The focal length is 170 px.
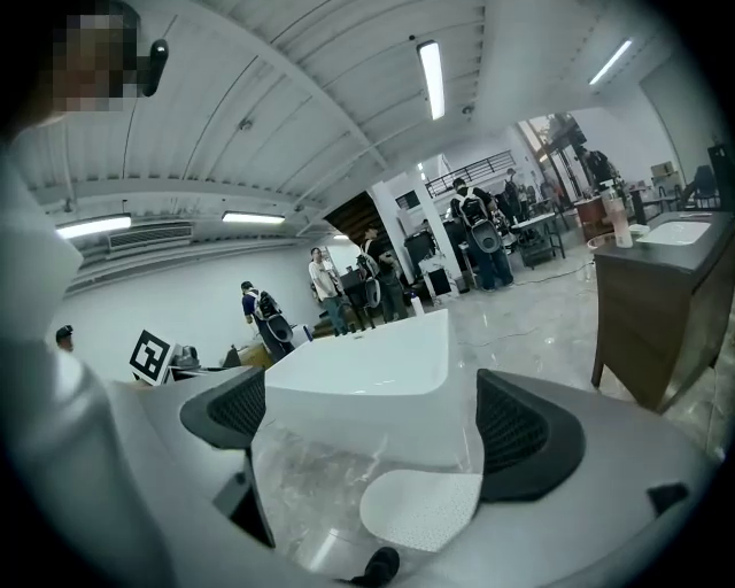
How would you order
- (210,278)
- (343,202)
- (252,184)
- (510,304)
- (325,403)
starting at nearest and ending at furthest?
(325,403) < (510,304) < (252,184) < (210,278) < (343,202)

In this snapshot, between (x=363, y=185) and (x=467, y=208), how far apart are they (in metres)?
2.085

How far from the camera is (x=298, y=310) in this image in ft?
13.734

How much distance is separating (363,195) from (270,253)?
265.2 cm

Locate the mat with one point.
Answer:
(423, 507)

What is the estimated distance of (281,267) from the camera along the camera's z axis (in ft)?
13.493

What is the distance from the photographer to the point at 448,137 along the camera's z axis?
7.726ft

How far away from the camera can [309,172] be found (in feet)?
7.994

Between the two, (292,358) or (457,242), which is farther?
(457,242)

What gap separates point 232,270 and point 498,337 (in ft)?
14.396

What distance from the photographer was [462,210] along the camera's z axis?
2.030 meters

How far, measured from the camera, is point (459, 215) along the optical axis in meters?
2.155

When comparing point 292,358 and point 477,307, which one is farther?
point 477,307

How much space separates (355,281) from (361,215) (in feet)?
5.850

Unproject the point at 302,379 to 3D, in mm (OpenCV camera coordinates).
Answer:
(-411, 564, 962)

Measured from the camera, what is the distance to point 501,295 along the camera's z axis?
2.041 m

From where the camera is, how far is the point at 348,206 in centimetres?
398.9

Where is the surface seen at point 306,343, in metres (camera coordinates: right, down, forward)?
(-0.669, 0.590, 1.732)
